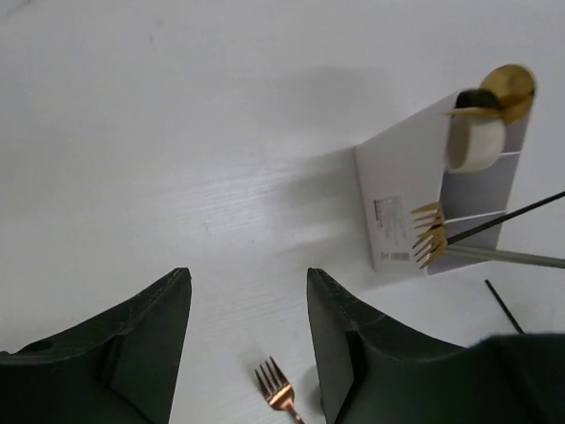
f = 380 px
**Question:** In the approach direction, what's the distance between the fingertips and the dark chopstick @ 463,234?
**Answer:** 0.142 meters

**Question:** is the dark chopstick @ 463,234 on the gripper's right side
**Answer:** yes

